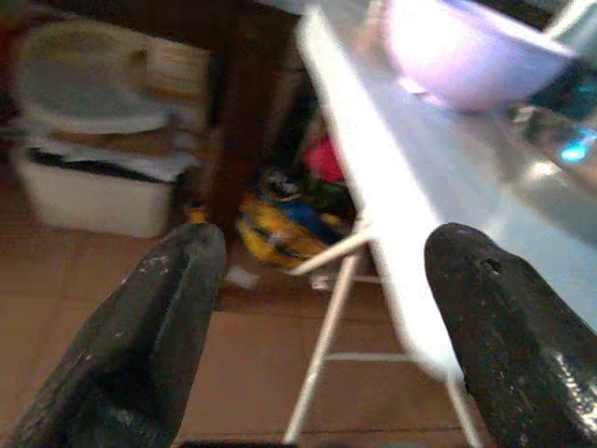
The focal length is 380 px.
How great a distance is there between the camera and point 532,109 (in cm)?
25.9

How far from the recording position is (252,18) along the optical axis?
1.484 ft

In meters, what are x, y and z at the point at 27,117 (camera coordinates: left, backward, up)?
(0.583, -0.812, 0.234)

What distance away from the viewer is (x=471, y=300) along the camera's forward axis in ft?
0.254

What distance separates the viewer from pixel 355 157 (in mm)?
261

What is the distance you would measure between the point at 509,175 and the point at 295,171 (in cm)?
78.5

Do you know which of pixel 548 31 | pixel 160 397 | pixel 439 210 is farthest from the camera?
pixel 548 31

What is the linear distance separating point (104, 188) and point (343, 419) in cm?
72.8

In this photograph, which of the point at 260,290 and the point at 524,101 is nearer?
the point at 524,101

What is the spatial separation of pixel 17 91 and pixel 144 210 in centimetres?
36.0

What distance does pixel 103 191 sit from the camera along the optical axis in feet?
2.785

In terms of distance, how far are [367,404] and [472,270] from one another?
878mm

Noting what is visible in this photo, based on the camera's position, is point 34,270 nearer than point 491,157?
No

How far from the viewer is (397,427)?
33.14 inches

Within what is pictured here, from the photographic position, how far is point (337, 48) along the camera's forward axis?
340 mm

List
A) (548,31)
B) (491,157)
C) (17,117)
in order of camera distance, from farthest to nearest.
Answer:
(17,117) → (548,31) → (491,157)

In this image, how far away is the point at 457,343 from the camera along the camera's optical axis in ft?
0.269

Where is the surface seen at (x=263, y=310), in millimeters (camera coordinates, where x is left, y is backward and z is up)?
(89, -940, -207)

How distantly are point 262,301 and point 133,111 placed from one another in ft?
1.772

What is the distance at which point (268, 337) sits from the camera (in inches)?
35.26

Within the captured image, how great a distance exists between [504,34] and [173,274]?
9.97 inches

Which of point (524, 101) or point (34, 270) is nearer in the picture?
point (524, 101)

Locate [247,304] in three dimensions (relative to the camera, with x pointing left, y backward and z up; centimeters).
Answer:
(12.8, -93.6, -19.3)
